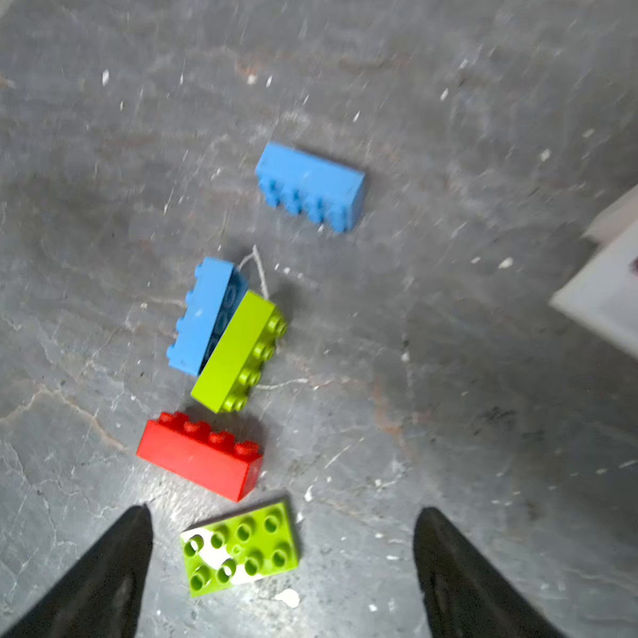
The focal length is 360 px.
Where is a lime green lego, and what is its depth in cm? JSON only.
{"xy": [230, 373], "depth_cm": 19.6}
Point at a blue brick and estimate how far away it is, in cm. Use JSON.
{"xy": [304, 182], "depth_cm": 20.9}
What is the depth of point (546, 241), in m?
0.207
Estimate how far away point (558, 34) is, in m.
0.229
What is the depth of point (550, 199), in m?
0.211
